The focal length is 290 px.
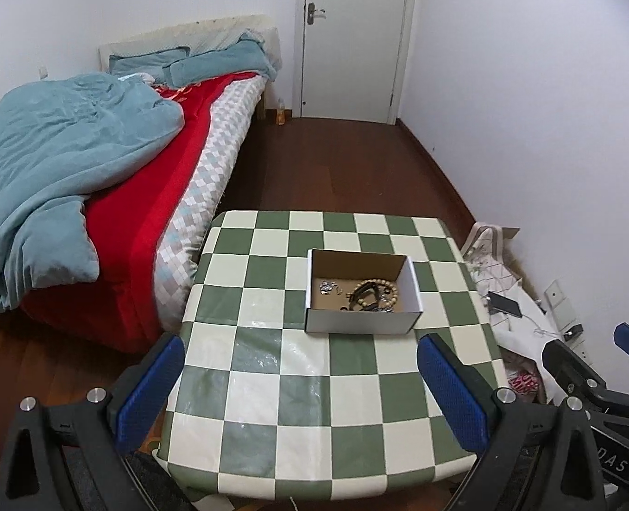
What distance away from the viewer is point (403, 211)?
4.683ft

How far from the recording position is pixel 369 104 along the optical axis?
7.144 ft

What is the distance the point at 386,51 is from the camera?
1818mm

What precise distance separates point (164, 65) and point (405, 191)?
6.380ft

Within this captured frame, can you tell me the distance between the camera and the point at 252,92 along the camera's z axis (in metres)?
1.35

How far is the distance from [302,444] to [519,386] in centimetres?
73.2

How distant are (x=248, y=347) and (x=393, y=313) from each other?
225mm

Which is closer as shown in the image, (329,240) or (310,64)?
(329,240)

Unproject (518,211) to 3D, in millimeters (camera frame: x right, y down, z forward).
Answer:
(868, -181, 969)

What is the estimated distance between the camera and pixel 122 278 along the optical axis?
46.9 cm

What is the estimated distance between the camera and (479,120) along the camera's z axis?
117.2cm

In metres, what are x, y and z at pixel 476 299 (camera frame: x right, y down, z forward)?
(0.335, 0.090, 0.514)

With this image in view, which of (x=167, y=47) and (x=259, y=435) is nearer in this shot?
(x=259, y=435)

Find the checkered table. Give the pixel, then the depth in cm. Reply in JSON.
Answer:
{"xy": [297, 401], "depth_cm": 36.5}

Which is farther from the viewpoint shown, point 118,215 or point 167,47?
point 167,47

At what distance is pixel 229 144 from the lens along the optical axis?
0.91 metres

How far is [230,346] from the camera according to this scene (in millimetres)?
414

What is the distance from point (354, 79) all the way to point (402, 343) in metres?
2.25
